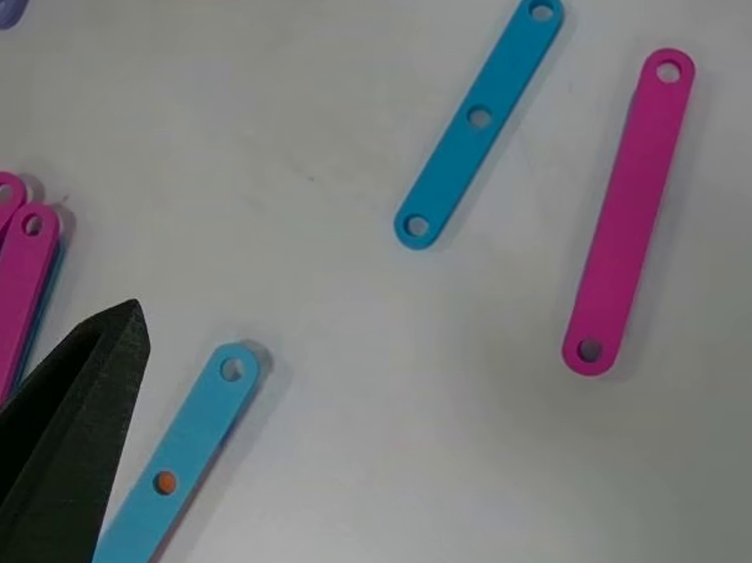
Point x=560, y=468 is 0.0 cm above the table.
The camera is 31.3 cm above the table.
